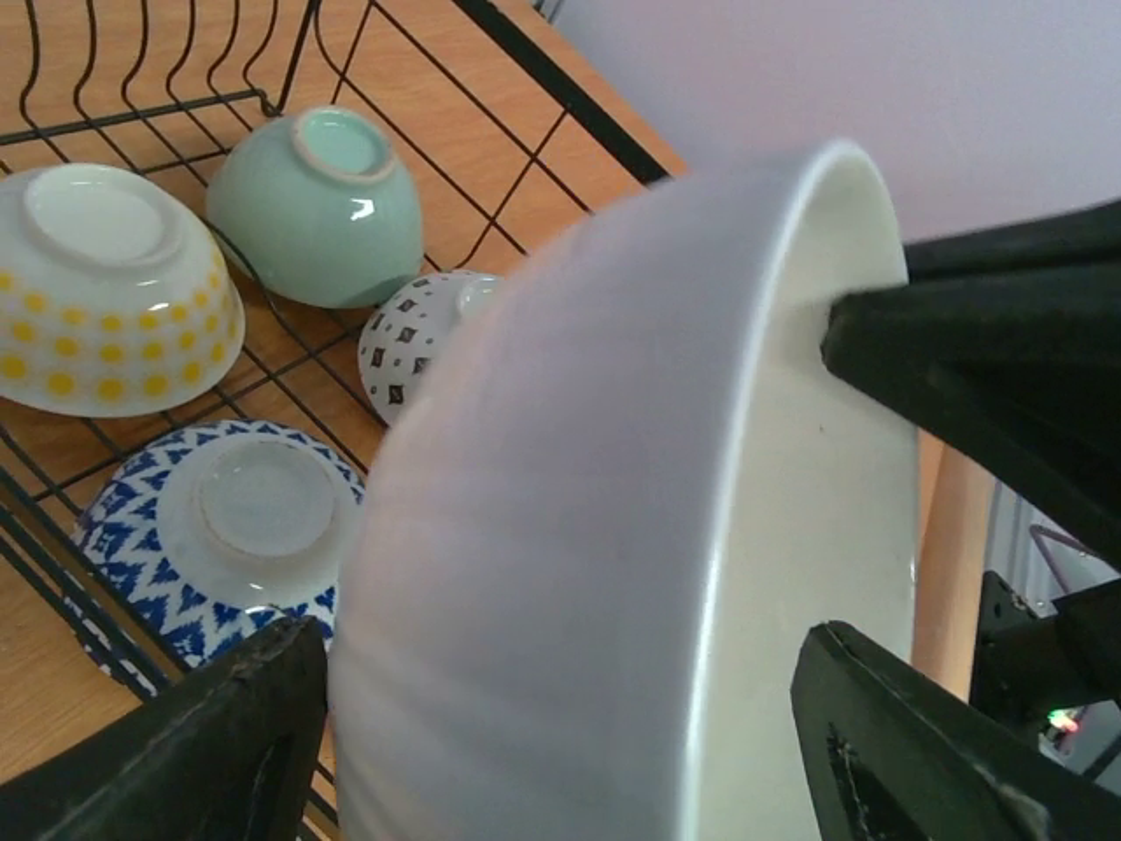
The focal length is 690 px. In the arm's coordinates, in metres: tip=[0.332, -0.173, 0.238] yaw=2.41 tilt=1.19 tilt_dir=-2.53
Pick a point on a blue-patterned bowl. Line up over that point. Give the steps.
Blue-patterned bowl: pixel (230, 528)
Going straight down, the gripper lands at: (262, 838)
Offset right in the picture ≈ -0.046 m
Offset up in the picture ≈ 0.078 m
Picture right, in the arm's axes = (cos(yaw), sin(yaw)) = (cos(2.41), sin(2.41)) = (-0.744, 0.668)
Picture up, in the arm's axes = (-sin(yaw), cos(yaw)) = (-0.668, -0.744)
Move = offset right × picture right + offset up × picture up = -0.046 × (-0.744, 0.668) + 0.078 × (-0.668, -0.744) = (-0.018, -0.089) m
Target = tip + move = (0.332, -0.173) + (-0.018, -0.089) = (0.314, -0.262) m
Length of the move = √((-0.018)² + (-0.089)²) = 0.091 m
Already lined up (within 0.02 m)? 0.091 ≥ 0.02, so no
